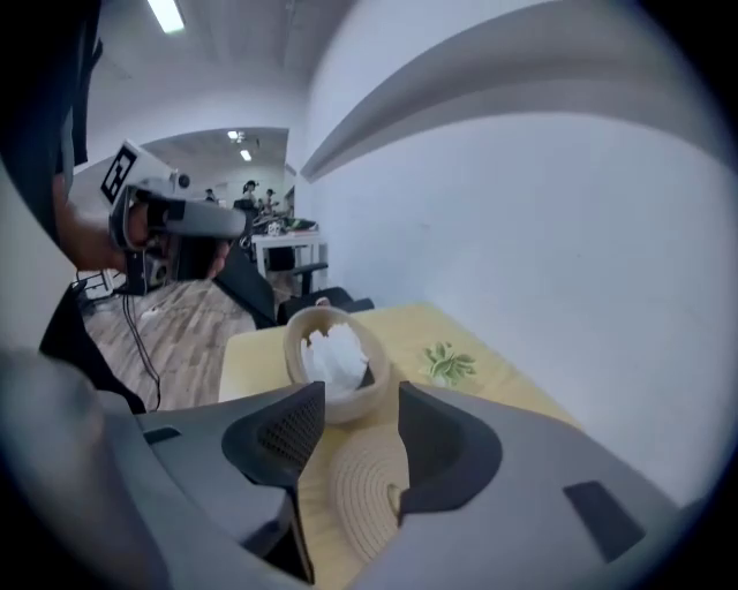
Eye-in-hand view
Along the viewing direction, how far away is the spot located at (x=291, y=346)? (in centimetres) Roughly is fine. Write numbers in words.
Twenty-six centimetres

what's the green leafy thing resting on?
it's on the yellow-covered table.

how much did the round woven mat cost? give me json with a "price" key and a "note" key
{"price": null, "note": "can't tell the price from a photo"}

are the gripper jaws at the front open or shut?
open

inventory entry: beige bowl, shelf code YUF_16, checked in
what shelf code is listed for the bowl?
YUF_16

